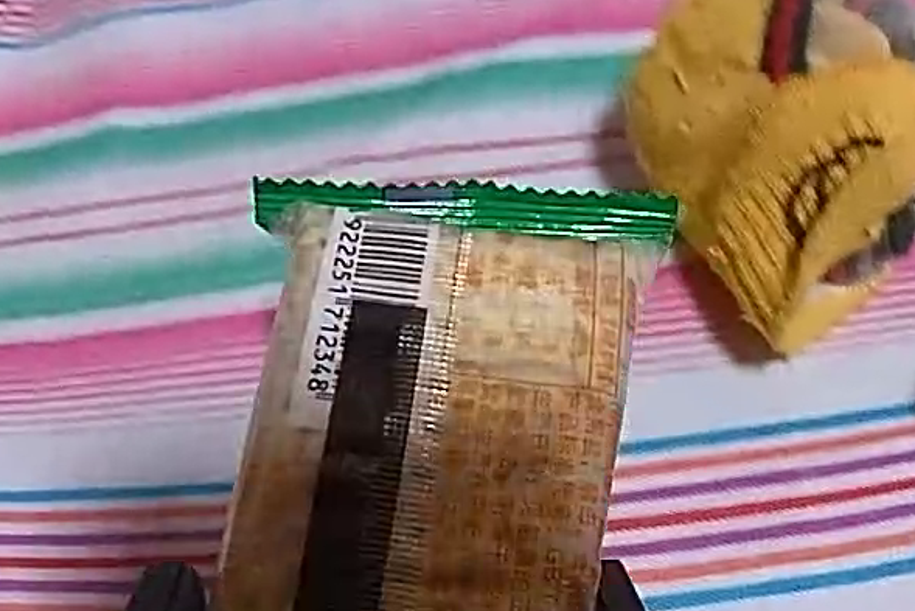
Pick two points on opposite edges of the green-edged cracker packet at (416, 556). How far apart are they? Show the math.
Physical size ≈ 4.6 cm
Edge pixels: (226, 538), (597, 574)
Size in pixels = √((597 - 226)² + (574 - 538)²) = 373 px
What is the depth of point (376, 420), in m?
0.121
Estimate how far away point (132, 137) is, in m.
0.252
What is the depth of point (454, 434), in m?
0.119
